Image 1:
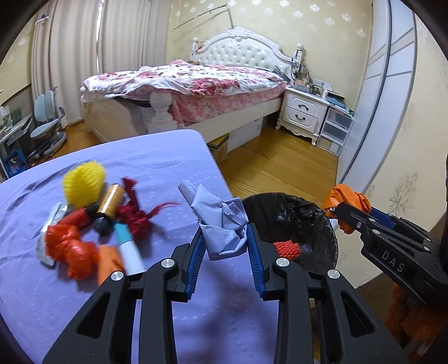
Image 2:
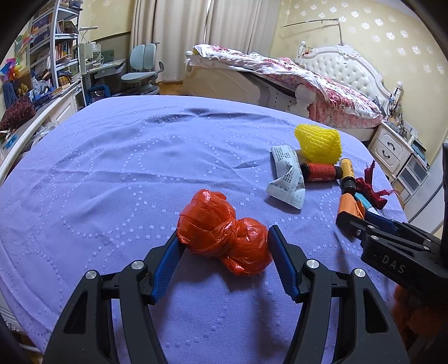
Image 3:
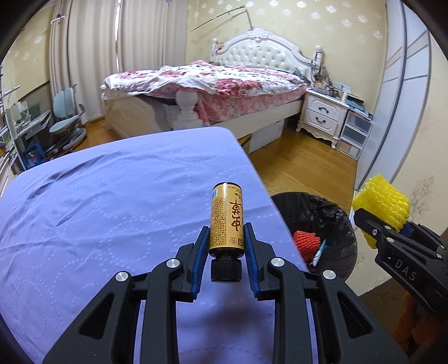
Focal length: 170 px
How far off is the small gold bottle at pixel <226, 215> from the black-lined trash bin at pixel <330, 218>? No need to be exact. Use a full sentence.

The 3D distance between the black-lined trash bin at pixel <330, 218> and the small gold bottle at pixel <226, 215> comes to 390 millimeters.

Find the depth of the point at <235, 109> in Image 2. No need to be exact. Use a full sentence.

As far as I can tell, the point at <235, 109> in Image 2 is 312 millimeters from the camera.

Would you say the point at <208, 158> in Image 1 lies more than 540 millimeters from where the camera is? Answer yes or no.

no

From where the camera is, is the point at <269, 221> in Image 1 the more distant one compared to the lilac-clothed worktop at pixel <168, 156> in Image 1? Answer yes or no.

yes

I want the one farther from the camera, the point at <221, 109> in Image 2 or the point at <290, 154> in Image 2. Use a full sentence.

Comparing the point at <290, 154> in Image 2 and the point at <221, 109> in Image 2, the more distant object is the point at <221, 109> in Image 2.

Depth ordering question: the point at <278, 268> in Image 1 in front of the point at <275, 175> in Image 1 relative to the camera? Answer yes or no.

yes

